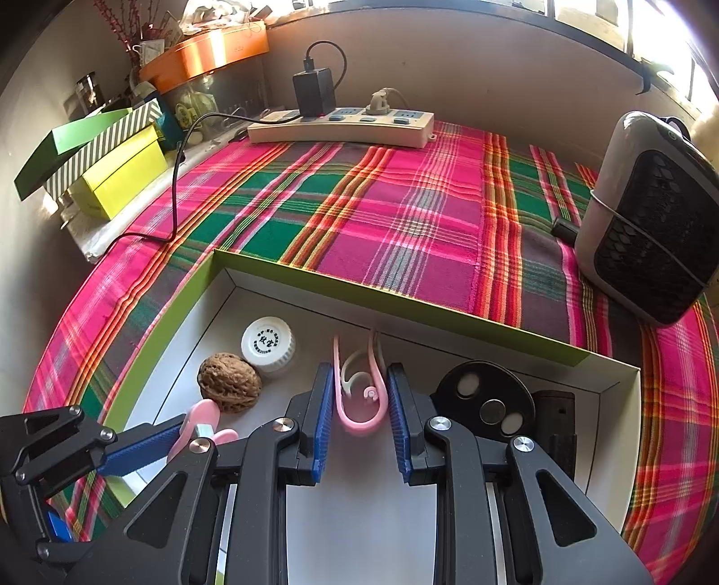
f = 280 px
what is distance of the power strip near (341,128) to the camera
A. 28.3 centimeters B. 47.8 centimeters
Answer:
A.
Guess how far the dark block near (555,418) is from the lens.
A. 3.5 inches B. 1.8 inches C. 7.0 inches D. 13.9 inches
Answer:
A.
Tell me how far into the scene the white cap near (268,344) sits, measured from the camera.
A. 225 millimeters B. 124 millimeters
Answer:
B.
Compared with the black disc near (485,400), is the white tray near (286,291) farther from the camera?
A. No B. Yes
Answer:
B.
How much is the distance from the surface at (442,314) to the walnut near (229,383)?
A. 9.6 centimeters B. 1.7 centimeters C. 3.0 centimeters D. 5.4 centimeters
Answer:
A.
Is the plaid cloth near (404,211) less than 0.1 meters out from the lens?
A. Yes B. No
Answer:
B.
